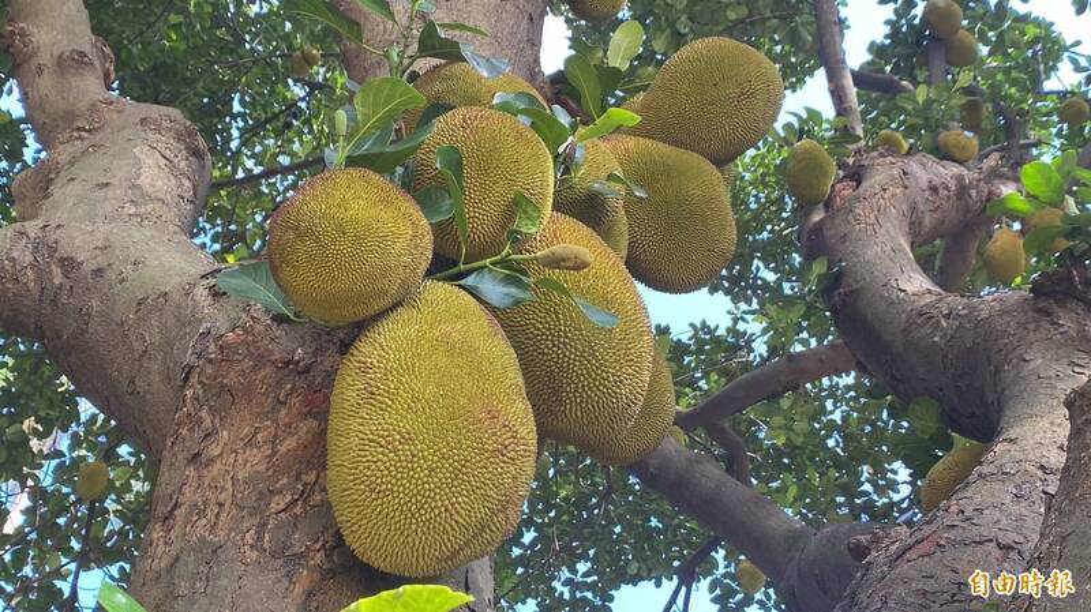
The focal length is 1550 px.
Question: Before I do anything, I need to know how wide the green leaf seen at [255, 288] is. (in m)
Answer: It's about 0.06m across.

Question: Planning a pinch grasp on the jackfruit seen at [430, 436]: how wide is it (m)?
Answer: Just about 0.27m.

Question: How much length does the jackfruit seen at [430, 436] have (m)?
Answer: close to 0.37m

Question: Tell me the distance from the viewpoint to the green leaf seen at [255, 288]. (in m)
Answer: Roughly 2.16m from the viewpoint.

